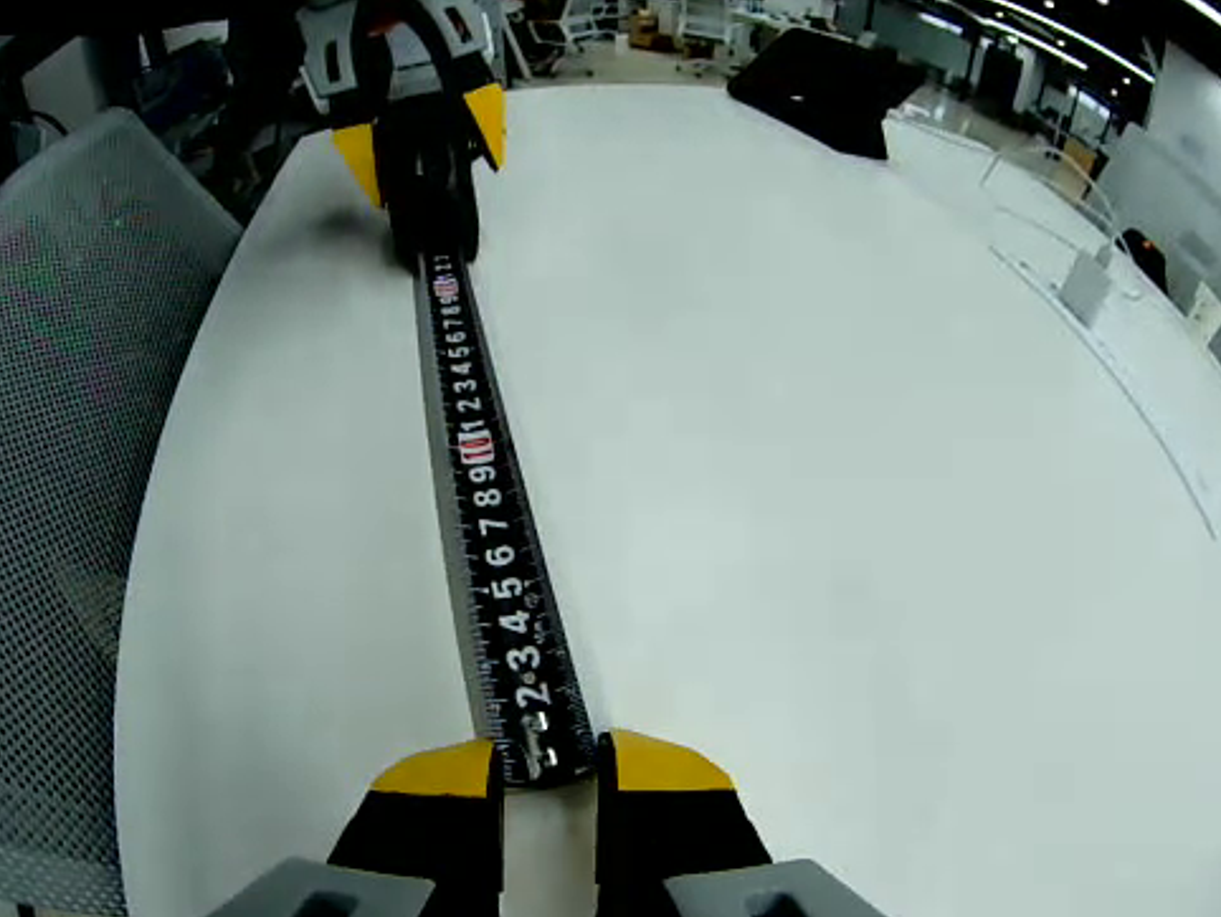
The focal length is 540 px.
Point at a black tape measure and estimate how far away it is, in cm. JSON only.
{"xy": [515, 652], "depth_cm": 13.0}
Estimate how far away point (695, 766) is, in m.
0.09
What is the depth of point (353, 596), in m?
0.15
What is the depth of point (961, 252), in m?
0.30
